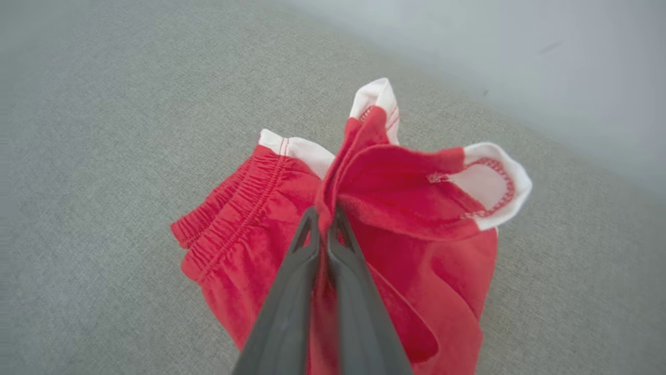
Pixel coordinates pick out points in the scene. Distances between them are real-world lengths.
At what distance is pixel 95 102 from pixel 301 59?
0.207 m

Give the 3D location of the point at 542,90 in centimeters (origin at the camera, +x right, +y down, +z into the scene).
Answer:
(27.1, -15.0, 31.7)

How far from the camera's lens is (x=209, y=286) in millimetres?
139

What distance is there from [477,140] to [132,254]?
0.948ft

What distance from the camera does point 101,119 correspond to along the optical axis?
23.0cm

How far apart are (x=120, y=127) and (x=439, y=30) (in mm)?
395

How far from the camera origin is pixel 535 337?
0.153m

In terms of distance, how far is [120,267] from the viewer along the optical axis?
0.180 meters

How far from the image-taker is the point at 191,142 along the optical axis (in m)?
0.214

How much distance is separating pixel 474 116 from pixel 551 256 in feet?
0.433

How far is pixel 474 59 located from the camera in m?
0.340

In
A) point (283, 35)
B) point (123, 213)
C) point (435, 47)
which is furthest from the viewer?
point (435, 47)

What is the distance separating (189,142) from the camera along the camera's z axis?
8.42 inches

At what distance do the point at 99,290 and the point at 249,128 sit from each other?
16.6 cm

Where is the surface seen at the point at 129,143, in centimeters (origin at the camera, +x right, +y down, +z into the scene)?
(-17.8, -5.5, 21.7)

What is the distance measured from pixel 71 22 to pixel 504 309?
569mm

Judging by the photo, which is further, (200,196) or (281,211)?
(200,196)

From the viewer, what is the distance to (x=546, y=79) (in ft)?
1.005

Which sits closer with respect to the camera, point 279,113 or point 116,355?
point 116,355

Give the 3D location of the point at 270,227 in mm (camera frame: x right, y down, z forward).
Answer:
(-35, 11, 140)

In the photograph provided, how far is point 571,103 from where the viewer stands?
0.308 meters

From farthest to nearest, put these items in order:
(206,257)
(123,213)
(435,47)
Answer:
1. (435,47)
2. (123,213)
3. (206,257)
